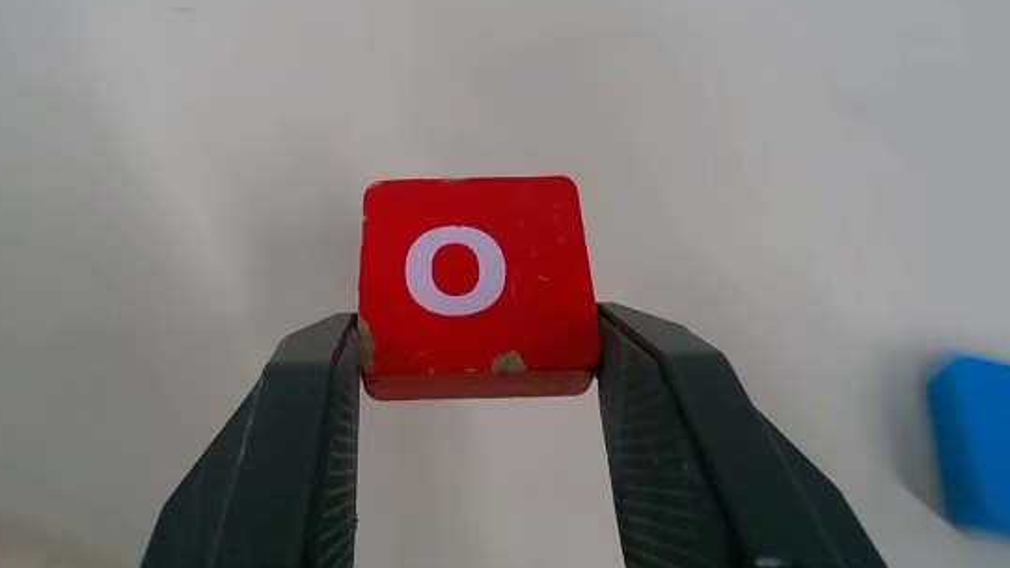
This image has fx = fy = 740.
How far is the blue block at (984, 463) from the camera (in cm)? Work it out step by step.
Physical size ≈ 3.1 cm
Opposite edges: (984, 358), (984, 533)
Apparent size = 533 - 358 = 175 px
Distance from the camera = focal length × physical size / apparent size = 740 × 3.1 / 175 = 13.1 cm
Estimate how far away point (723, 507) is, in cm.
6.1
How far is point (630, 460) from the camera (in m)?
0.085
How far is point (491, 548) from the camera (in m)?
0.110
